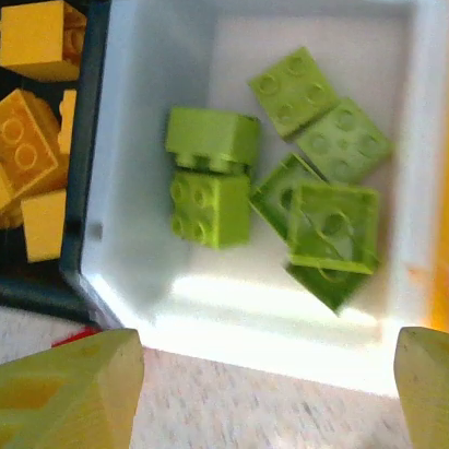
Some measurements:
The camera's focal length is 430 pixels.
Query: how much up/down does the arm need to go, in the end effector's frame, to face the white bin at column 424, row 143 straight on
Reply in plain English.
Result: In the tool frame, the up-or-down offset from the tool line to the white bin at column 424, row 143 is 2.8 centimeters up.
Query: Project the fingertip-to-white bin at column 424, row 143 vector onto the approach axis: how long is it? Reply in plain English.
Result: Only counting the approach direction, the white bin at column 424, row 143 is forward of the fingertip plane by 5.5 centimeters.
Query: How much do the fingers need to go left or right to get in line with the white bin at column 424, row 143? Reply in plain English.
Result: Measured sideways from the fingers, the position of the white bin at column 424, row 143 is 4.8 centimeters right.
